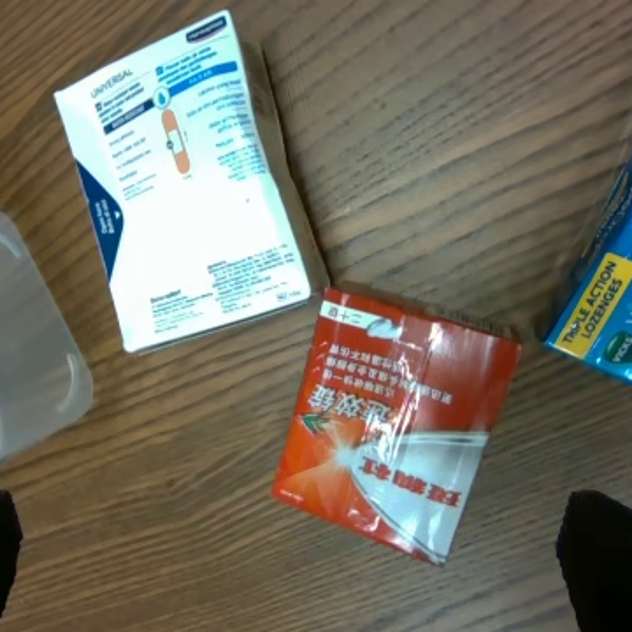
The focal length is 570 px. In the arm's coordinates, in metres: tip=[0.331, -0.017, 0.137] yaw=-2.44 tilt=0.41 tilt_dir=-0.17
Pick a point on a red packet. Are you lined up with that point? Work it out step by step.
Red packet: pixel (409, 374)
Spot straight below the gripper: (370, 374)
Offset right in the picture ≈ 0.014 m
Offset up in the picture ≈ 0.001 m
Picture right, in the arm's axes = (cos(yaw), sin(yaw)) = (cos(-2.44), sin(-2.44)) = (-0.764, -0.645)
Picture up, in the arm's axes = (-sin(yaw), cos(yaw)) = (0.645, -0.764)
Move = offset right · picture right + offset up · picture up = 0.014 · (-0.764, -0.645) + 0.001 · (0.645, -0.764) = (-0.010, -0.010) m
New position = tip + move = (0.331, -0.017) + (-0.010, -0.010) = (0.321, -0.027) m
Distance to move = √((-0.010)² + (-0.010)²) = 0.014 m
Lined up (within 0.02 m)? 0.014 < 0.02, so yes
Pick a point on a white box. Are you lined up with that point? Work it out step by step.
White box: pixel (213, 264)
Spot straight below the gripper: (370, 374)
Offset right in the picture ≈ -0.058 m
Offset up in the picture ≈ 0.040 m
Picture right, in the arm's axes = (cos(yaw), sin(yaw)) = (cos(-2.44), sin(-2.44)) = (-0.764, -0.645)
Picture up, in the arm's axes = (-sin(yaw), cos(yaw)) = (0.645, -0.764)
Move = offset right · picture right + offset up · picture up = -0.058 · (-0.764, -0.645) + 0.040 · (0.645, -0.764) = (0.070, 0.007) m
New position = tip + move = (0.331, -0.017) + (0.070, 0.007) = (0.401, -0.010) m
Distance to move = √(0.070² + 0.007²) = 0.070 m
Lined up (within 0.02 m)? 0.070 ≥ 0.02, so no
